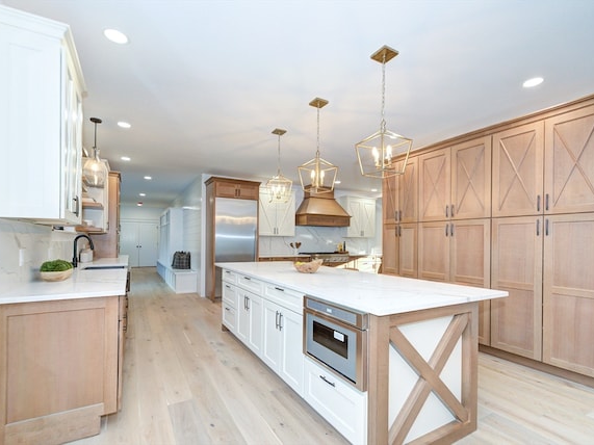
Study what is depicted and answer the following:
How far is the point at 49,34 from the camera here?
1739mm

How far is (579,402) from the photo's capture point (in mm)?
2384

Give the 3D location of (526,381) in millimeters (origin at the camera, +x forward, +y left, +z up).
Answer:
(2753, -2091, -1441)

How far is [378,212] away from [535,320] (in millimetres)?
6644

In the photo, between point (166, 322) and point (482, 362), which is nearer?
point (482, 362)

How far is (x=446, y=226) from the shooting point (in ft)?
12.4

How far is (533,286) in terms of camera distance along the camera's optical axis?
9.76ft

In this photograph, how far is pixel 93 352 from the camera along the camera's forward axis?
1.96 metres

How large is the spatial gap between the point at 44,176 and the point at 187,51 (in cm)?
122

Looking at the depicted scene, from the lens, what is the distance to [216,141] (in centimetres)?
417

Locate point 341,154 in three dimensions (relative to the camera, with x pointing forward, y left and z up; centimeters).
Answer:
(480, -71, 107)

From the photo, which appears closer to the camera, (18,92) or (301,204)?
(18,92)

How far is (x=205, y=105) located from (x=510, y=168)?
3200 millimetres

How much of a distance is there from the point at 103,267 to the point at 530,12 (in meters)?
4.78

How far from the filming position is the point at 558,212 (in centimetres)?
280

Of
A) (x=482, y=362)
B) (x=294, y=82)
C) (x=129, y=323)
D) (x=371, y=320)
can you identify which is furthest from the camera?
(x=129, y=323)

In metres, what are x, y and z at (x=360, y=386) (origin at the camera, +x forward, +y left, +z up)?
(1.65, -0.35, -0.89)

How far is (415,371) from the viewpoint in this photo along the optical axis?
179 cm

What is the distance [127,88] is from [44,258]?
175 cm

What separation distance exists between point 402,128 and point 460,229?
1.39 meters

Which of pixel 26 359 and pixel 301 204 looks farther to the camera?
pixel 301 204

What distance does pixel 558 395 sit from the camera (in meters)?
2.49

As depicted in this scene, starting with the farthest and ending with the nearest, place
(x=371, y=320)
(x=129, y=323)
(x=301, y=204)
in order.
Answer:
(x=301, y=204)
(x=129, y=323)
(x=371, y=320)
